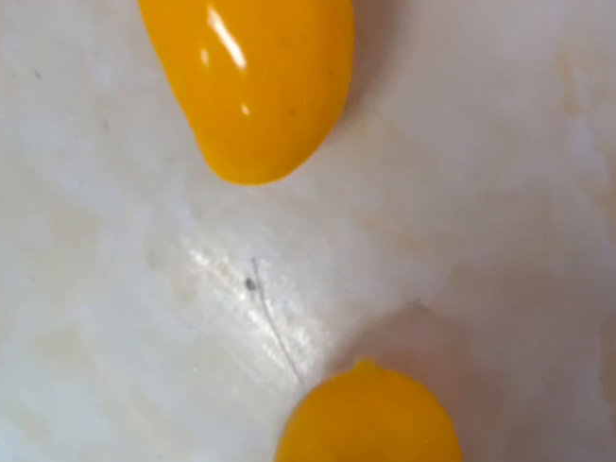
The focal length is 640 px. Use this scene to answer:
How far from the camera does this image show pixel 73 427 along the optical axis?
0.118m

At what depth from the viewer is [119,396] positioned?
0.114m

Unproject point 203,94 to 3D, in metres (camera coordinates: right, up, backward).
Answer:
(-0.012, 0.016, -0.078)

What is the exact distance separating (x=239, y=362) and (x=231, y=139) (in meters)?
0.040

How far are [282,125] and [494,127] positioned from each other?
3.1cm

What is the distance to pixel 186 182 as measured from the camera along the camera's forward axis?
10.2cm

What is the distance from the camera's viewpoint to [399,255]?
0.313 ft

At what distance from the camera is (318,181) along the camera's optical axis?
9.6 centimetres

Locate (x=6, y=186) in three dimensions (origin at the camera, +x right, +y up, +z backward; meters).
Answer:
(-0.050, 0.007, -0.111)

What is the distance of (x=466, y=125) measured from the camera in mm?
89

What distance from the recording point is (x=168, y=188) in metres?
0.103

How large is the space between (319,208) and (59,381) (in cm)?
5.7

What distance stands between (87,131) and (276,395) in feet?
0.165

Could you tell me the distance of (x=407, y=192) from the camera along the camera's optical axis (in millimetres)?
93

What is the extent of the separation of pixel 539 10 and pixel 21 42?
8.0cm

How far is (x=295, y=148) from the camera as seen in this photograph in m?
0.081

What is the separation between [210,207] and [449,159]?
38 mm

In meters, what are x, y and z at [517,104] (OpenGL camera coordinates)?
(0.029, 0.017, -0.086)
